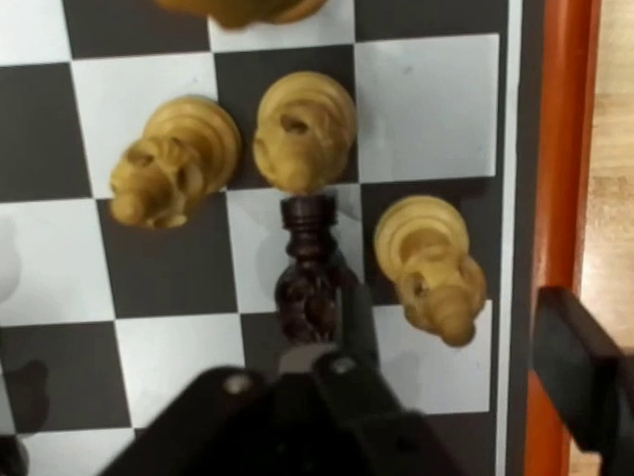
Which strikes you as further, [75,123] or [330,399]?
[75,123]

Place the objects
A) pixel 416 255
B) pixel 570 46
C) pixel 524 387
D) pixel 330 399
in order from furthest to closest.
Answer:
1. pixel 524 387
2. pixel 570 46
3. pixel 416 255
4. pixel 330 399

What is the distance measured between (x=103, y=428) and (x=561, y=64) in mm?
187

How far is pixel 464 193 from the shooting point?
0.204m

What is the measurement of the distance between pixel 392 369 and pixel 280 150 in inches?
4.12

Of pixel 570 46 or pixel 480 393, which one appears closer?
pixel 570 46

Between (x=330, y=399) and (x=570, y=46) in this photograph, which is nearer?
(x=330, y=399)

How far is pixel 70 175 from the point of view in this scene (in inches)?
8.18

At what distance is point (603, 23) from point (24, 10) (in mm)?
169

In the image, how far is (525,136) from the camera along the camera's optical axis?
198 millimetres

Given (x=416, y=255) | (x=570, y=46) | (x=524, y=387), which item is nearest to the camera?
(x=416, y=255)

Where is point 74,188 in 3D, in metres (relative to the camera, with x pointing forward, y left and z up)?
(0.209, 0.073, 0.015)

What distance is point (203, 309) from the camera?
219 millimetres

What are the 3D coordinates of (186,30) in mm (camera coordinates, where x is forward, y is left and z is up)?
(194, 36, 58)

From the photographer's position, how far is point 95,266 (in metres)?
0.216

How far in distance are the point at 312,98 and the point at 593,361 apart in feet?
0.320

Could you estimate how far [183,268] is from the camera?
0.215 metres

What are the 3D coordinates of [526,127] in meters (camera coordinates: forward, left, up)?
(0.198, -0.061, 0.032)

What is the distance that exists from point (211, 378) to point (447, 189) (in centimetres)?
11.0

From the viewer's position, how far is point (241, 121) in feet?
0.659

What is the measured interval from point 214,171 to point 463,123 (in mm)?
73

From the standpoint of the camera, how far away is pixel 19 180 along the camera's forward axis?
0.209m

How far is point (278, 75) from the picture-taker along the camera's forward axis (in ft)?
0.645
